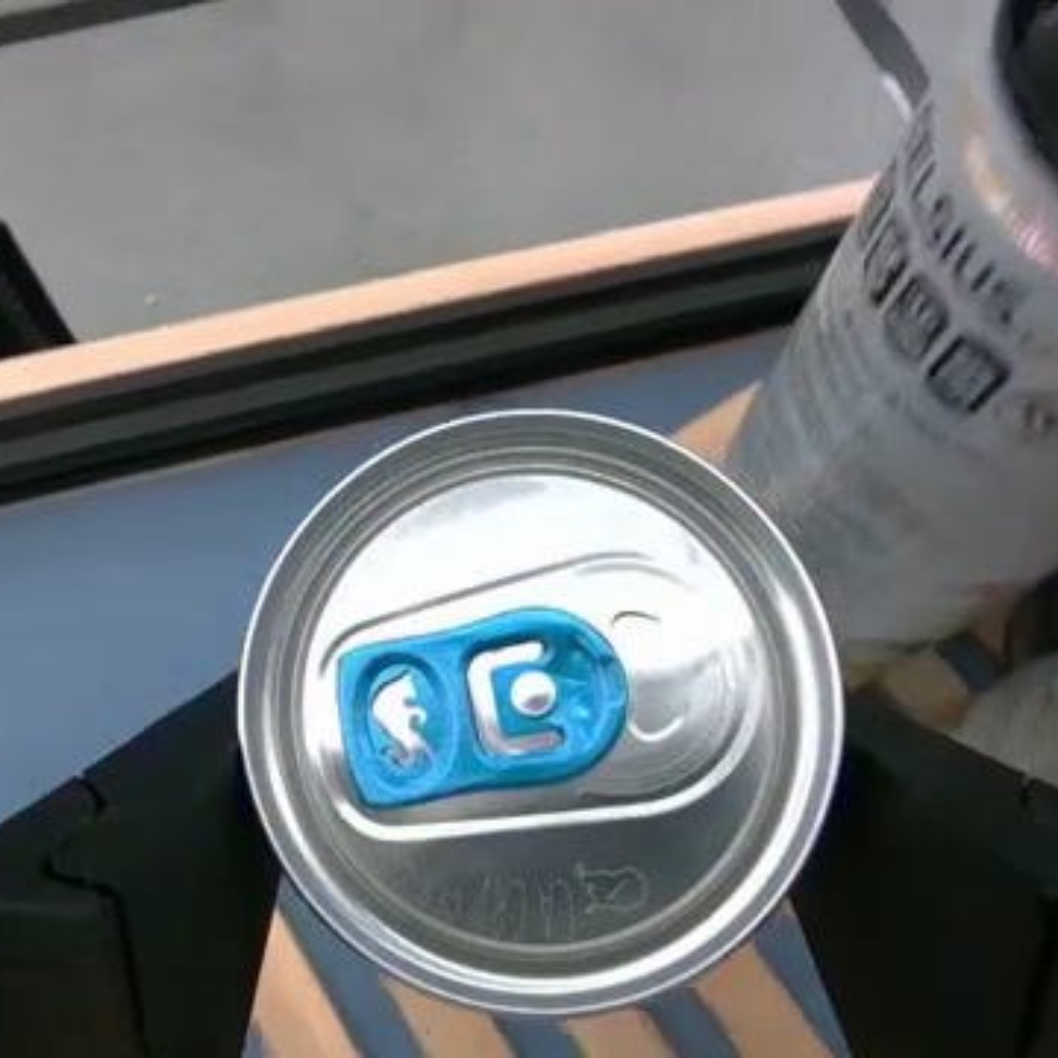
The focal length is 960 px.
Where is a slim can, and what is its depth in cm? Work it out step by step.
Position in the image: (539, 718)
Edges: (253, 617), (825, 807)
Size in pixels = √((825 - 253)² + (807 - 617)²) = 603 px
Actual size ≈ 5.3 cm
Depth = focal length · actual size / size in pixels = 960 · 5.3 / 603 = 8.4 cm
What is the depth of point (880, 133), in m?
1.424
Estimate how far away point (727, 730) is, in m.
0.085
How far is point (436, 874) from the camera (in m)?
0.083
